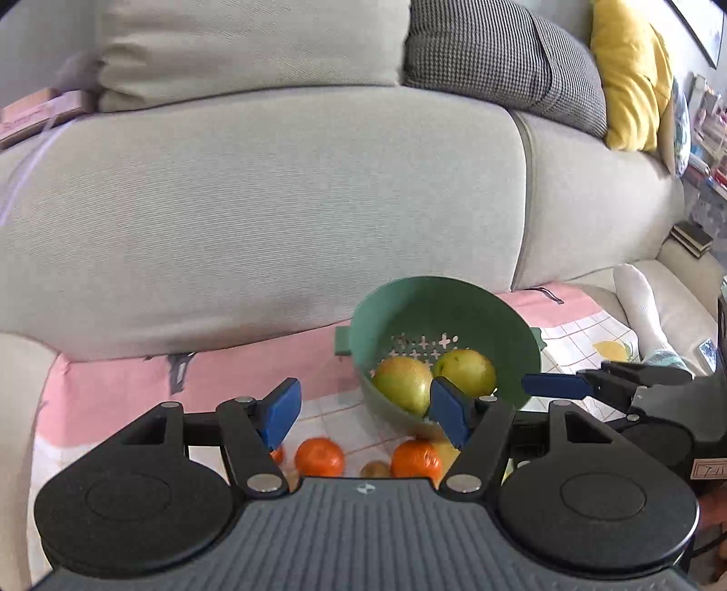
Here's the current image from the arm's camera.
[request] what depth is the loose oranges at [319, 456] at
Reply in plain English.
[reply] Around 0.269 m.
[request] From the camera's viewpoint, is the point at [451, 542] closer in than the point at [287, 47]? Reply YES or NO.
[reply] YES
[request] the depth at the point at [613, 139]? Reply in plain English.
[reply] Close to 0.543 m.
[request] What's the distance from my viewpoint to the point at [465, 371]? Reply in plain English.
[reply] I'd estimate 0.326 m.
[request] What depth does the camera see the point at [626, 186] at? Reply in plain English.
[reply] The depth is 0.601 m.
